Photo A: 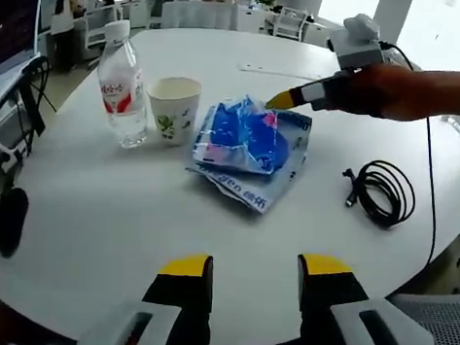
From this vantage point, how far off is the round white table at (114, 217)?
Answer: The round white table at (114, 217) appears at a camera distance of 207mm.
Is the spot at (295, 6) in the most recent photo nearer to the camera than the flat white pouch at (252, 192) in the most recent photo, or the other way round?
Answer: Weighing the flat white pouch at (252, 192) in the most recent photo against the spot at (295, 6) in the most recent photo for camera distance, the nearer is the flat white pouch at (252, 192) in the most recent photo.
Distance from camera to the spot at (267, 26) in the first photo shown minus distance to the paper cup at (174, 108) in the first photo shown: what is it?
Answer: The depth of the spot at (267, 26) in the first photo shown minus the depth of the paper cup at (174, 108) in the first photo shown comes out to 2573mm.
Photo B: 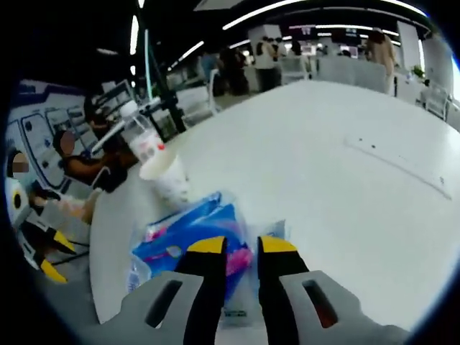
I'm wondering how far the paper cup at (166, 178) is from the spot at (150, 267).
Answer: The spot at (150, 267) and the paper cup at (166, 178) sit about 115mm from each other.
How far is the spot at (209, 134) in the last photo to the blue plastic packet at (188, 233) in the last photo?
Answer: The distance of the spot at (209, 134) in the last photo from the blue plastic packet at (188, 233) in the last photo is about 322mm.
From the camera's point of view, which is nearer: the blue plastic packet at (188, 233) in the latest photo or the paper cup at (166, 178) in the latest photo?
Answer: Comparing the blue plastic packet at (188, 233) in the latest photo and the paper cup at (166, 178) in the latest photo, the smaller distance from the camera belongs to the blue plastic packet.
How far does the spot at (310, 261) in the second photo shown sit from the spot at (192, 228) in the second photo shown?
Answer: Measured in 3D, the distance from the spot at (192, 228) in the second photo shown to the spot at (310, 261) in the second photo shown is 126mm.
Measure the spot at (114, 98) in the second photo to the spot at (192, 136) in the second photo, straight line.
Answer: The spot at (114, 98) in the second photo and the spot at (192, 136) in the second photo sit about 4229mm from each other.
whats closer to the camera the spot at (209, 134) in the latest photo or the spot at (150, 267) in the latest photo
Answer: In the depth comparison of the spot at (209, 134) in the latest photo and the spot at (150, 267) in the latest photo, the closer one is the spot at (150, 267) in the latest photo.
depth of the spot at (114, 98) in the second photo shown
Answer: The spot at (114, 98) in the second photo shown is at a depth of 2744mm.
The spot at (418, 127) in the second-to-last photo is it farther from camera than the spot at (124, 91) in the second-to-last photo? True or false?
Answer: true
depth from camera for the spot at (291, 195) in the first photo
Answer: The spot at (291, 195) in the first photo has a depth from the camera of 254mm.
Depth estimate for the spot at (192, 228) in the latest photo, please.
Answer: In camera coordinates, the spot at (192, 228) in the latest photo has a depth of 145mm.
